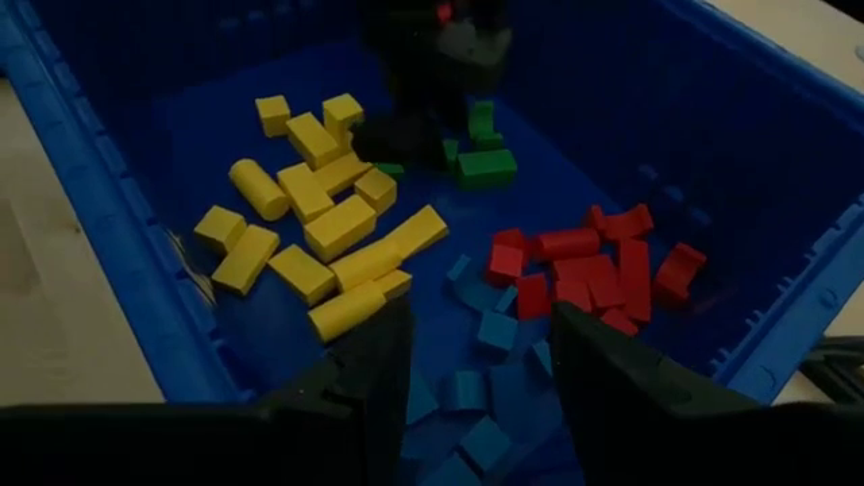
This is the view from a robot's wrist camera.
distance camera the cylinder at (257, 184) Approximately 408mm.
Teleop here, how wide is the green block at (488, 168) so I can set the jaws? Just about 38mm.
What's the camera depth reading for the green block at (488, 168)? Somewhere near 463mm.
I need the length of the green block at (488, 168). Around 61mm, longest side.
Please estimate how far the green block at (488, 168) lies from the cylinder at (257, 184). The distance is about 230mm.
